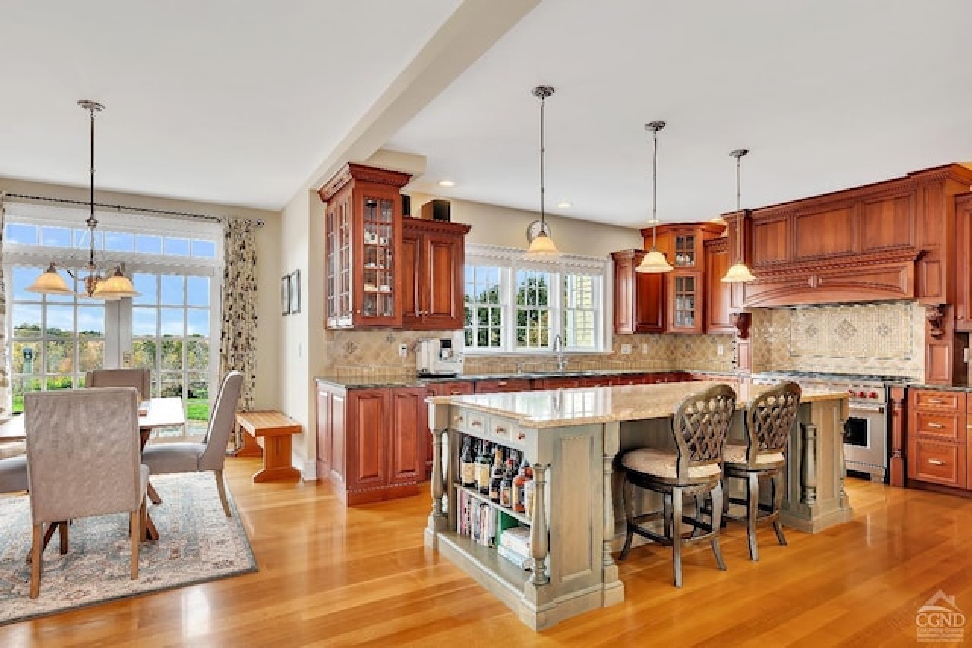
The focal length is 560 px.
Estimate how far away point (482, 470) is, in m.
3.051
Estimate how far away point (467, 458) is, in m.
3.176
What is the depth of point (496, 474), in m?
2.947
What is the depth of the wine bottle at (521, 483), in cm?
274.6
